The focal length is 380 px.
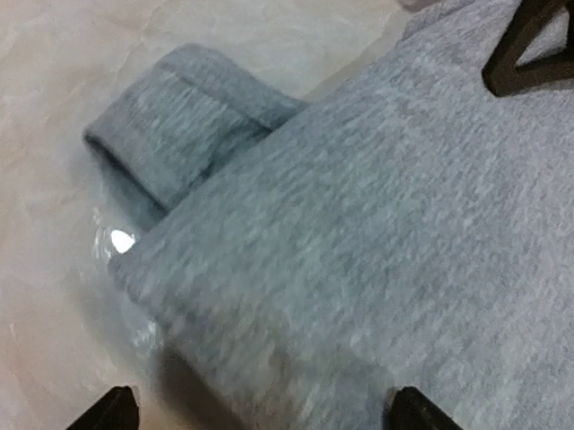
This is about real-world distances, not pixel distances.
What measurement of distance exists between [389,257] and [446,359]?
0.038 m

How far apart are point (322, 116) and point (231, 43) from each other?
0.050 m

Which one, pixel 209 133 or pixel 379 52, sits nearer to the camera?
pixel 209 133

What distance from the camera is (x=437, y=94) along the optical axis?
0.144 meters

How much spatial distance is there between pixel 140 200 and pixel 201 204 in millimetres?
22

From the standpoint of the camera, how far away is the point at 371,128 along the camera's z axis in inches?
5.19

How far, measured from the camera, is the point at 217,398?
102 millimetres

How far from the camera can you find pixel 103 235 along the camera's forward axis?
108 mm

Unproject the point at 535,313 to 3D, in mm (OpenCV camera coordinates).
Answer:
(93, 36, 120)

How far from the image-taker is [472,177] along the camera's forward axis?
13.1cm

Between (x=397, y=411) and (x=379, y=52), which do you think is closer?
(x=397, y=411)

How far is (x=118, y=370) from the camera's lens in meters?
0.098

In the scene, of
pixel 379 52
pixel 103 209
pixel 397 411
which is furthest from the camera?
pixel 379 52

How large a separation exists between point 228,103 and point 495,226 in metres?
0.105

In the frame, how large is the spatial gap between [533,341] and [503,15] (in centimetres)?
14.4

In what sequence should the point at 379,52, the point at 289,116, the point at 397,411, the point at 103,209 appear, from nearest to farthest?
the point at 397,411
the point at 103,209
the point at 289,116
the point at 379,52

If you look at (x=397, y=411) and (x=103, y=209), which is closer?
(x=397, y=411)

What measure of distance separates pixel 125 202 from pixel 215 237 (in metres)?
0.032

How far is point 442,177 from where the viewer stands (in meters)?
0.128

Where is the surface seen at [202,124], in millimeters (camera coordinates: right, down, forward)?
(-28, -30, 122)

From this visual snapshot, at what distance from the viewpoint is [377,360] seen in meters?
0.105

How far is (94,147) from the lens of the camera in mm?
115

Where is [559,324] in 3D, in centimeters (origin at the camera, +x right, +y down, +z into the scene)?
(10.8, 4.3, 12.1)
